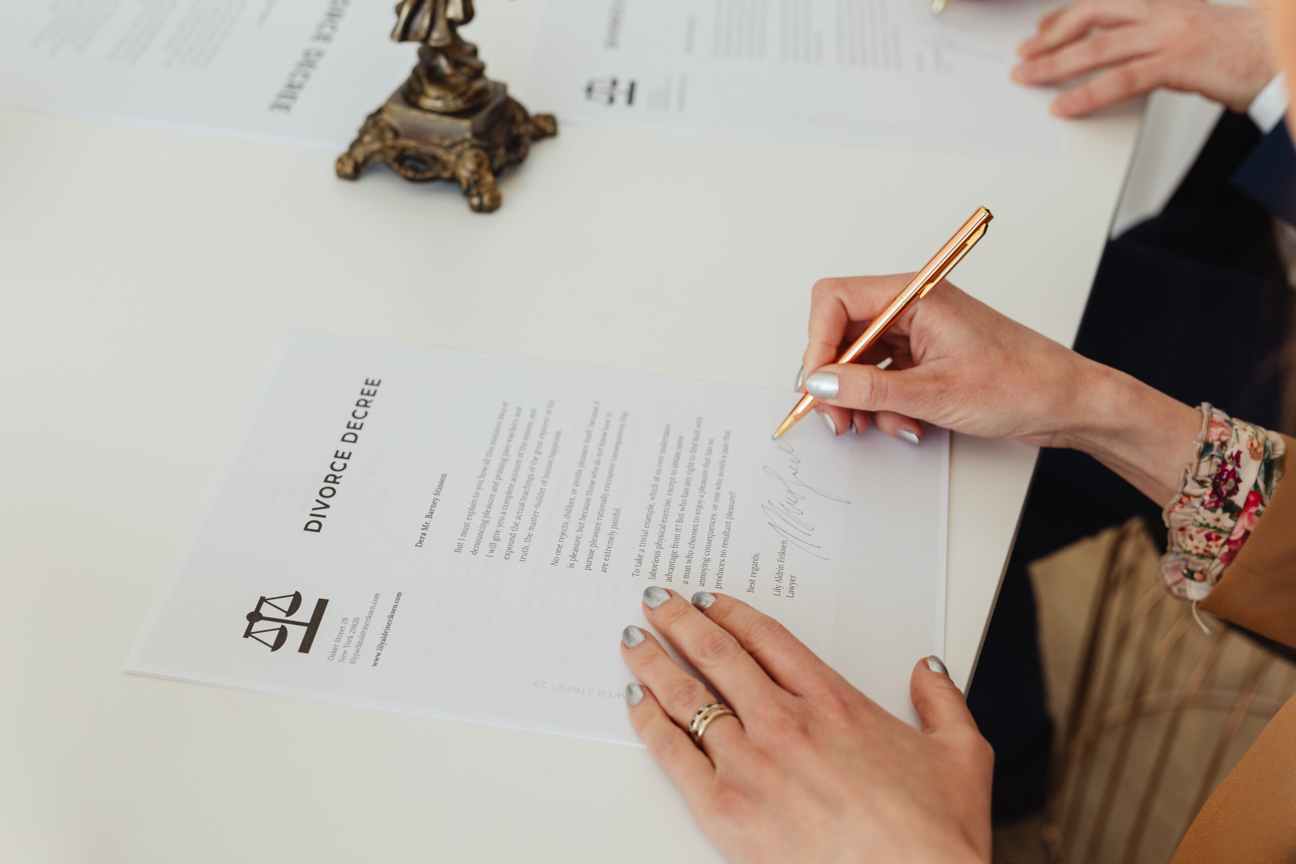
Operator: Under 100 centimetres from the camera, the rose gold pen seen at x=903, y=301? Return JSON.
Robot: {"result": true}
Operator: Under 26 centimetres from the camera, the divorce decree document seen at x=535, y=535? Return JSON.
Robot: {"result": false}
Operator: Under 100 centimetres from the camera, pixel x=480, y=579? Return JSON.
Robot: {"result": true}
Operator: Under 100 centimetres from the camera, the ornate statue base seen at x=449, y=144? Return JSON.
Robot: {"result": true}
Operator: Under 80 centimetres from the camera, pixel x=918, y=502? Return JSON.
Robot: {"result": true}
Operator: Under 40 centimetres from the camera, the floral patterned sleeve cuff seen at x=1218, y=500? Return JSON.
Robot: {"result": false}
